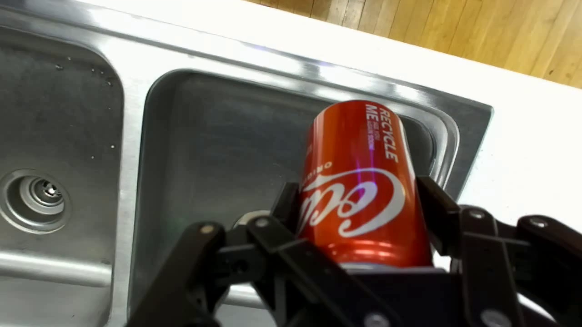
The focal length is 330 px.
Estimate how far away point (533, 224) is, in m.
0.116
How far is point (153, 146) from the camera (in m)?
0.424
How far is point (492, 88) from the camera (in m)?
0.392
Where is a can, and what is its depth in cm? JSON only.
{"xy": [354, 167], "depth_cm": 14.1}
